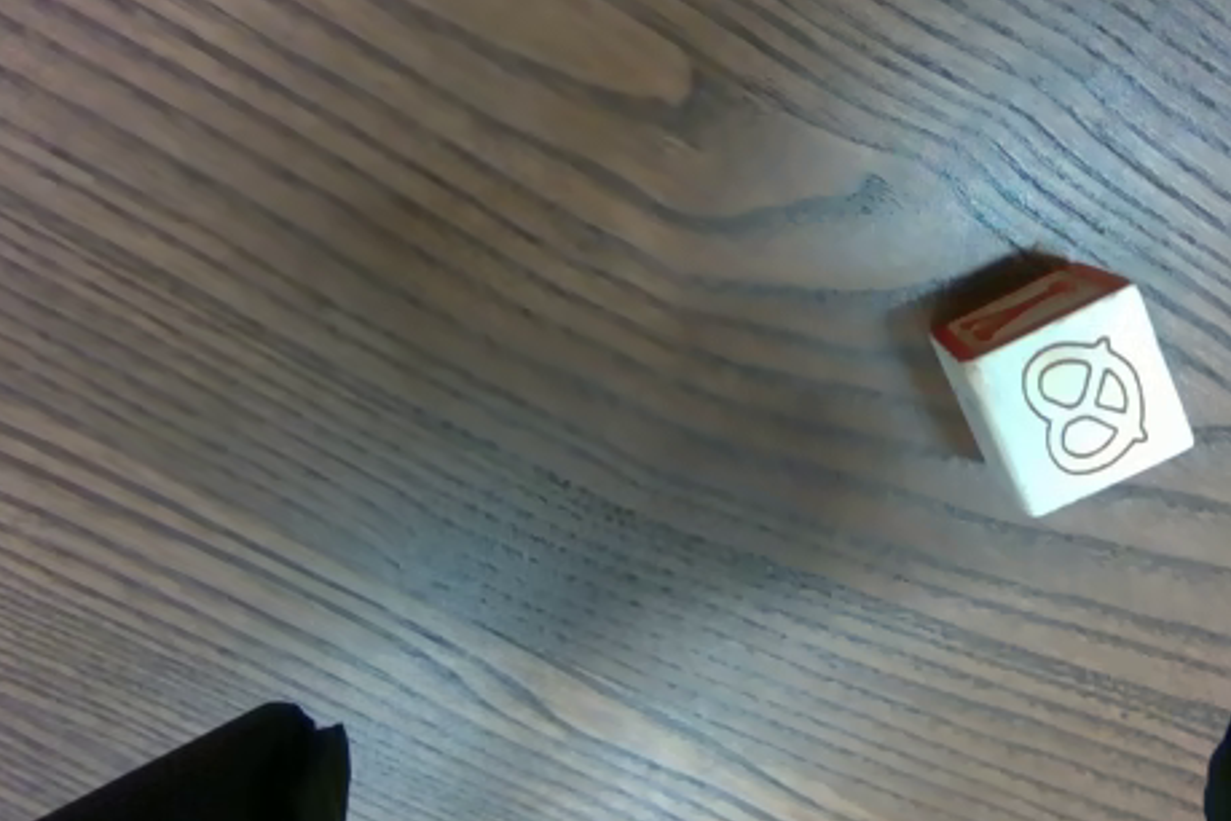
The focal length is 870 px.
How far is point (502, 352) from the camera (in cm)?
16.9
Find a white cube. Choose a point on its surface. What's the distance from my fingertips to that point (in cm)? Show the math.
Where the fingertips would meet: at (737, 759), depth ≈ 9.5 cm
White cube: at (1055, 363), depth ≈ 13.8 cm
Forward = object depth − fingertip depth = 13.8 − 9.5 = 4.3 cm
Right of the fingertips ≈ 5.0 cm
Down from the fingertips ≈ -4.8 cm
Total distance = √(forward² + right² + down²) = √(4.3² + 5.0² + (-4.8)²) = 8.2 cm
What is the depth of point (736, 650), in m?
0.189
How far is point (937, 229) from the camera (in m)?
0.161
